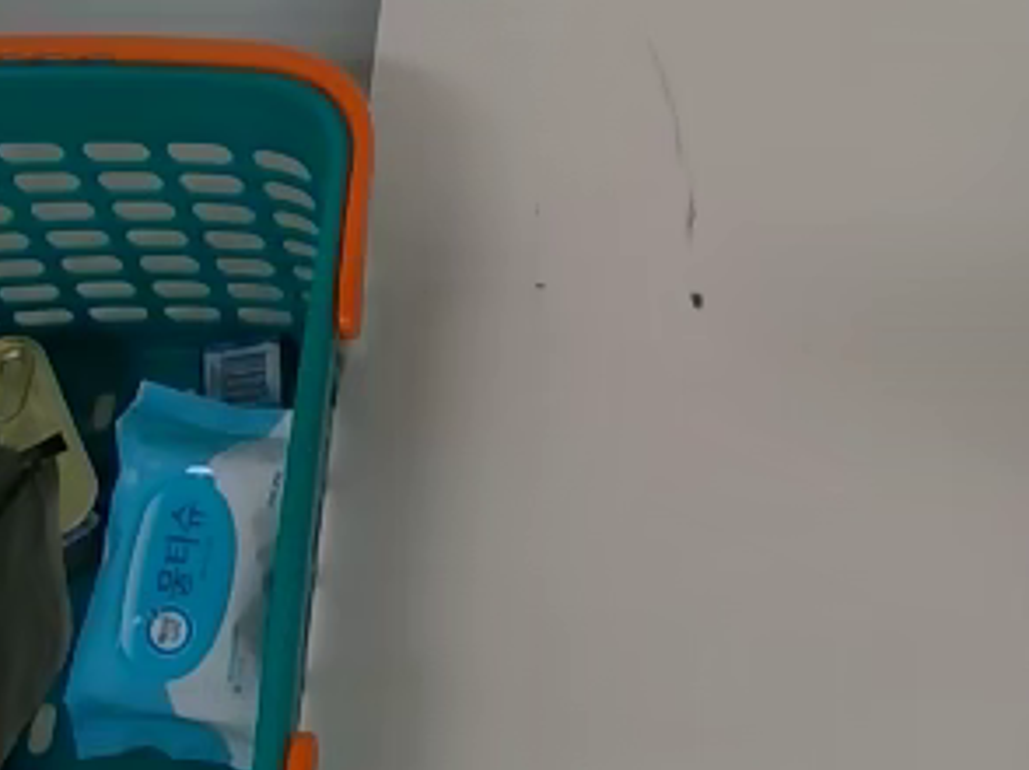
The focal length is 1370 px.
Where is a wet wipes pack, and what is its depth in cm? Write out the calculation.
Position in the image: (162, 680)
Edge pixels: (155, 751), (194, 396)
Size in the image = sqrt((194 - 155)^2 + (751 - 396)^2) = 357 px
True size ≈ 14.3 cm
Depth = focal length * true size / size in the image = 1370 * 14.3 / 357 = 54.9 cm
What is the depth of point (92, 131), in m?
0.520
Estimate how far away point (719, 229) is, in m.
0.513
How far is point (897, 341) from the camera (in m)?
0.494
